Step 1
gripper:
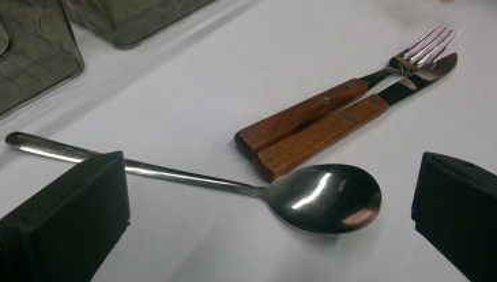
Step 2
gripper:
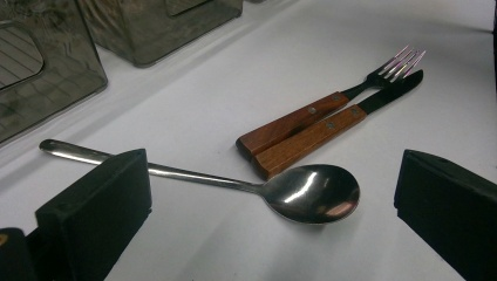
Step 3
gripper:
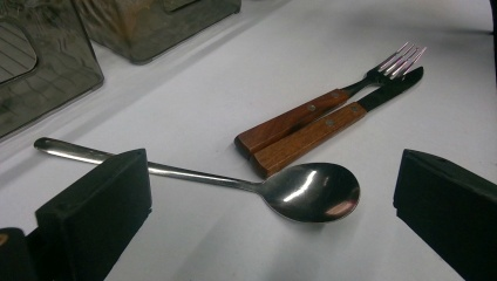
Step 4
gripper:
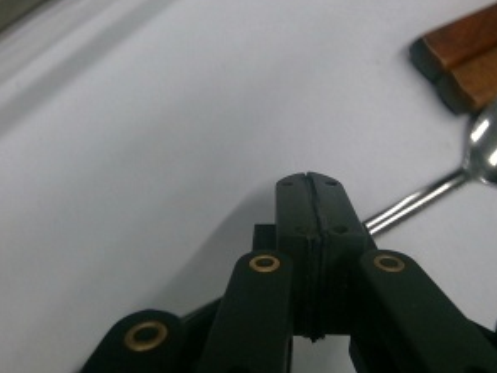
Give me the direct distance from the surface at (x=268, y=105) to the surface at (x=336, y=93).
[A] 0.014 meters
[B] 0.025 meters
[B] 0.025 meters
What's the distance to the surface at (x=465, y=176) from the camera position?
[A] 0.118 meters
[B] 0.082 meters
[A] 0.118 meters
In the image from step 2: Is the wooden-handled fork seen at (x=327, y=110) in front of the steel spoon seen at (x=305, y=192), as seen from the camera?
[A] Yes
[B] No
[B] No
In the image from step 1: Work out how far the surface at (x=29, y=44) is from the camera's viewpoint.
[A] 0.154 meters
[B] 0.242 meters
[A] 0.154 meters
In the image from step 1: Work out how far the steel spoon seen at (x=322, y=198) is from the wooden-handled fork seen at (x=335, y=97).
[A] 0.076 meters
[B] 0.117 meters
[A] 0.076 meters
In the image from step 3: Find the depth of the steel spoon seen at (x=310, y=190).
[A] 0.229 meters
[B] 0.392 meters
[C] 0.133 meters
[C] 0.133 meters
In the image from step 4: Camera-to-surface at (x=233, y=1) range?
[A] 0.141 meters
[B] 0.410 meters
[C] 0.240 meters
[A] 0.141 meters
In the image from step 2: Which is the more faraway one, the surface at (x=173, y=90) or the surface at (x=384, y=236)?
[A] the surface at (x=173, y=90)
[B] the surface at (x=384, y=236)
[A] the surface at (x=173, y=90)
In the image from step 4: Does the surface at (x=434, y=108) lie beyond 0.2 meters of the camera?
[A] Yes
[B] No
[B] No
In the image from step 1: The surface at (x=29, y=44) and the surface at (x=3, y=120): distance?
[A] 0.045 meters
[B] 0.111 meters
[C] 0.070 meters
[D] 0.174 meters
[A] 0.045 meters
